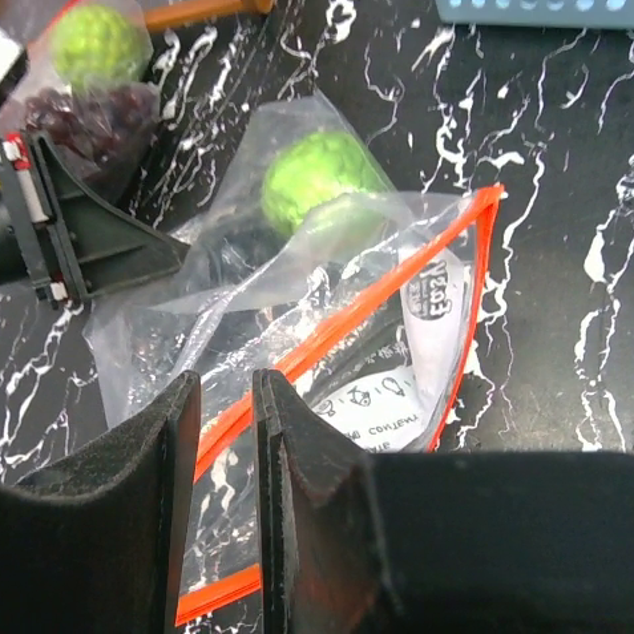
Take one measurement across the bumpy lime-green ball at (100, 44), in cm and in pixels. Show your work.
Actual size ≈ 8.1 cm
Edge pixels: (52, 51), (148, 39)
Size in pixels = √((148 - 52)² + (51 - 39)²) = 97 px
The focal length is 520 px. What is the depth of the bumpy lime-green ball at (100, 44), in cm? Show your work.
Distance from the camera = focal length × actual size / size in pixels = 520 × 8.1 / 97 = 43.4 cm
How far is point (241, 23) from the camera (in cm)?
44.5
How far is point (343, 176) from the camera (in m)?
0.274
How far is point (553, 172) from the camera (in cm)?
28.8
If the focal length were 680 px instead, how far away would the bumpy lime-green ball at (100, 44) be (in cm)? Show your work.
Distance from the camera = focal length × actual size / size in pixels = 680 × 8.1 / 97 = 56.8 cm
